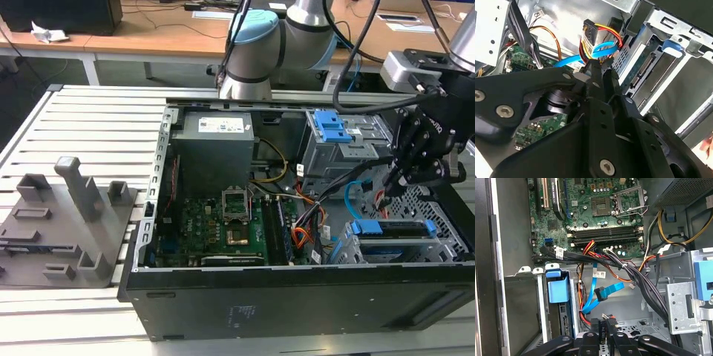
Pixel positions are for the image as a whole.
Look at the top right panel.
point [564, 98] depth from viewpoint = 11.2 cm
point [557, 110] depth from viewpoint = 11.0 cm
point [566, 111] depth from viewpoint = 11.1 cm
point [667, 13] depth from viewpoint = 13.7 cm
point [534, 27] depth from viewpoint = 28.3 cm
